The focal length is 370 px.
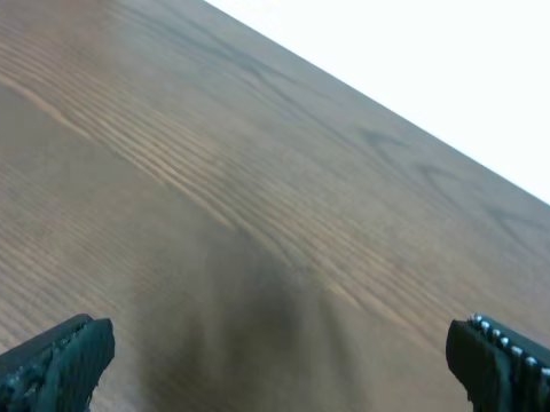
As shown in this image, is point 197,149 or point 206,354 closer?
point 206,354

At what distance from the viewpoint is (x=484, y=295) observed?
1.287 feet

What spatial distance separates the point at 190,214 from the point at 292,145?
164 millimetres

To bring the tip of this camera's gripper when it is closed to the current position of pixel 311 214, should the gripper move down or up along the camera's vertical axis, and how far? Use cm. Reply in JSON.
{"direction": "up", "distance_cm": 2.5}

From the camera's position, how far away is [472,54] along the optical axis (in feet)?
1.588

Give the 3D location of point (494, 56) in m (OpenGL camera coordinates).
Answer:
(0.286, 0.195, -0.474)

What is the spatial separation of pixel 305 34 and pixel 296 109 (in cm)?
15.2

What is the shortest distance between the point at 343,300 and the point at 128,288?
181mm

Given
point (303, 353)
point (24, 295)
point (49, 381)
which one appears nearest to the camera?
point (49, 381)

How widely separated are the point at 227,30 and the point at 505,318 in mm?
531

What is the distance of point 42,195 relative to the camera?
30.7 centimetres

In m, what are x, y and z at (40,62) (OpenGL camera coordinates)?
(-0.251, 0.154, -0.400)

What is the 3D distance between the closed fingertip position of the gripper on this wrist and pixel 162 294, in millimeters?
214

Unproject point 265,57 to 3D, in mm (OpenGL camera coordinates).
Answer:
(-14, 220, -551)

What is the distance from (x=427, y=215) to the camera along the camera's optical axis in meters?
0.446

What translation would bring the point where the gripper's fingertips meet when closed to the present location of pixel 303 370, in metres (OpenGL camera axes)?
(0.020, -0.093, -0.189)

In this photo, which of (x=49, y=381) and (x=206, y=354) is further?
(x=206, y=354)

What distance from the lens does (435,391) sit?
0.306 metres

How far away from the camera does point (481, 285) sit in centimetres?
40.1

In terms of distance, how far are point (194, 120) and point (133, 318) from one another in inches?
9.10

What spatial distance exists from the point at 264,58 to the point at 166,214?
321 millimetres

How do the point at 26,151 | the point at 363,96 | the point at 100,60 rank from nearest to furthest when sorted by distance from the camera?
the point at 26,151 → the point at 100,60 → the point at 363,96

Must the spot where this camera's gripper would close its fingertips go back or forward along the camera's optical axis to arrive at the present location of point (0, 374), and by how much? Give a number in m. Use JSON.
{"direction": "back", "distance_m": 0.030}

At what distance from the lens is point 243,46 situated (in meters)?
0.552

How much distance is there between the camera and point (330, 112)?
0.515m

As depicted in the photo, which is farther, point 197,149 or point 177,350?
point 197,149

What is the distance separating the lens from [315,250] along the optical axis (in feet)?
1.181
